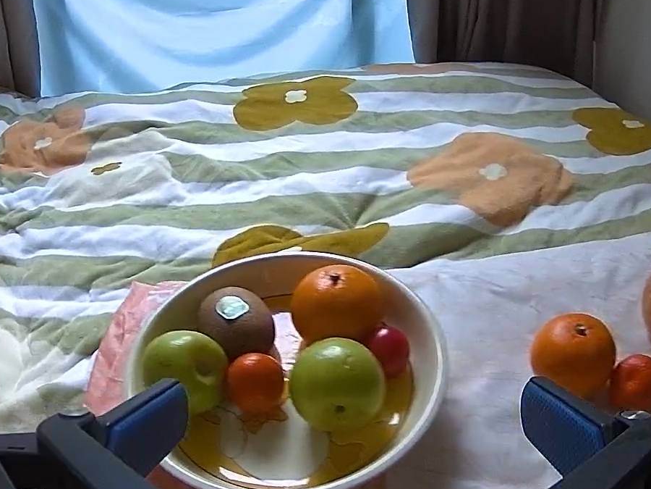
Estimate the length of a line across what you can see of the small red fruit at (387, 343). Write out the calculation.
Actual size ≈ 3.1 cm
Edges: (377, 328), (404, 370)
Size in pixels = √((404 - 377)² + (370 - 328)²) = 50 px
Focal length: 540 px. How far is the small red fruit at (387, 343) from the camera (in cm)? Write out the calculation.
Distance = focal length · actual size / size in pixels = 540 · 3.1 / 50 = 33.5 cm
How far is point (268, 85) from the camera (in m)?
1.19
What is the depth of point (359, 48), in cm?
157.7
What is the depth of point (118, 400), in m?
0.32
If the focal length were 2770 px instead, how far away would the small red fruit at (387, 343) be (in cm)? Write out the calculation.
Distance = focal length · actual size / size in pixels = 2770 · 3.1 / 50 = 171.7 cm
